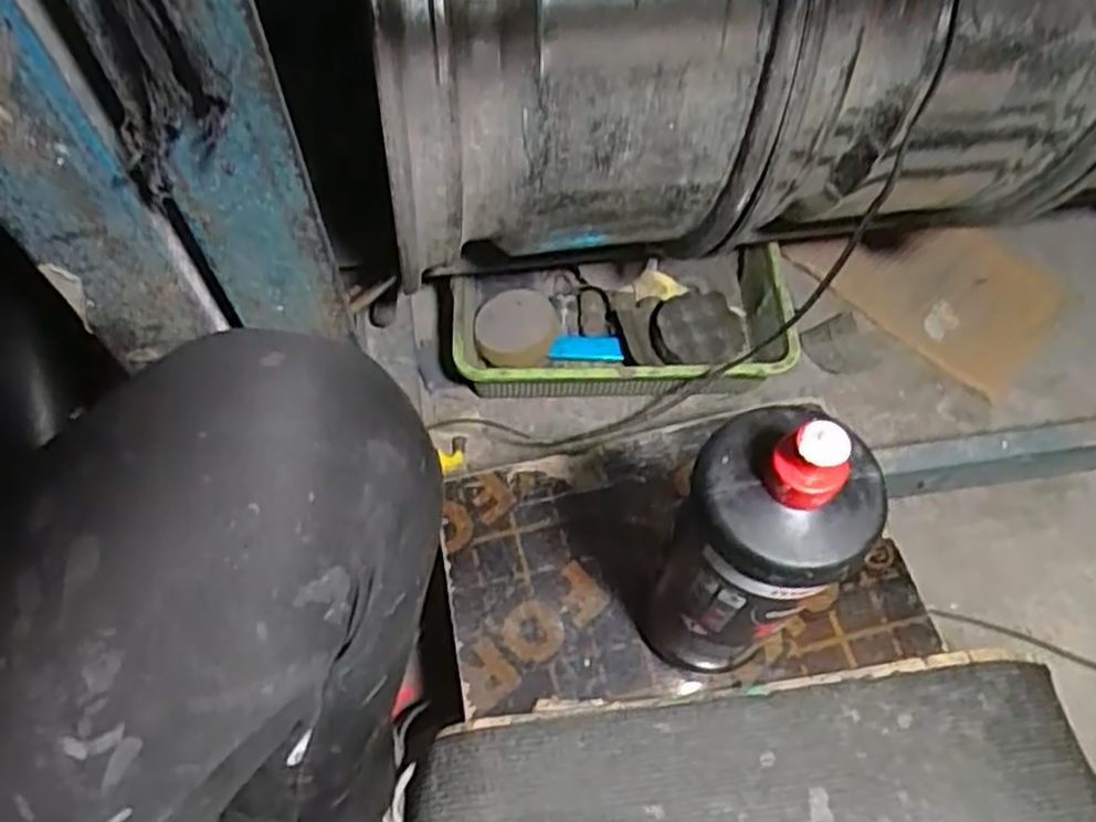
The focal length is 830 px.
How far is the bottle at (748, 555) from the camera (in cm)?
44.2
